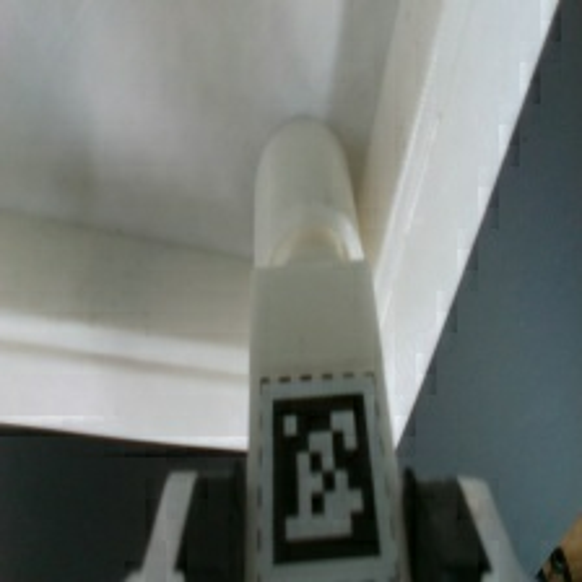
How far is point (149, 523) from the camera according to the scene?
0.706 ft

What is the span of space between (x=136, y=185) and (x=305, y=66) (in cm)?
6.0

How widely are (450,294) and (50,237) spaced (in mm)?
130

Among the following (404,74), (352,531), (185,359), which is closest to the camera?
(352,531)

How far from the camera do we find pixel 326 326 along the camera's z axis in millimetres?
82

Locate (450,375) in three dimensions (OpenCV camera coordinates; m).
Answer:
(0.071, 0.023, 0.188)

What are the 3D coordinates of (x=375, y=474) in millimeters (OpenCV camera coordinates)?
(14, 19, 74)

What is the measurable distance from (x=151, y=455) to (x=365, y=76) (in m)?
0.138

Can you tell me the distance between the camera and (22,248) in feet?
0.430

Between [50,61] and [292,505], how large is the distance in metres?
0.102

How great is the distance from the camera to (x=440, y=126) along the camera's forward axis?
10.7 centimetres

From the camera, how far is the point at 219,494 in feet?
0.237

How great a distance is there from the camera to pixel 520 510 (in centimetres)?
23.9

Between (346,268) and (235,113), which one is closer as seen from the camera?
(346,268)

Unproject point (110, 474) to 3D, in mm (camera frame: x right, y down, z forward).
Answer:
(-88, 51, 197)

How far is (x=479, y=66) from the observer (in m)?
0.101

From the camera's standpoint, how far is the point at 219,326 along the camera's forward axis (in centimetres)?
13.4

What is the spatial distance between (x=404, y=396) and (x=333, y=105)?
0.063 meters

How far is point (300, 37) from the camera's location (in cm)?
12.2

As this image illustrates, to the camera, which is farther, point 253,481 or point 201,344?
point 201,344

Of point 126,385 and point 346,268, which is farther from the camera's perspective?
point 126,385

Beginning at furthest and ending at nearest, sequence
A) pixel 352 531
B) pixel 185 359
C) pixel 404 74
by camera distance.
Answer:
pixel 185 359 → pixel 404 74 → pixel 352 531

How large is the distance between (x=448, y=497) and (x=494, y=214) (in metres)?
0.102
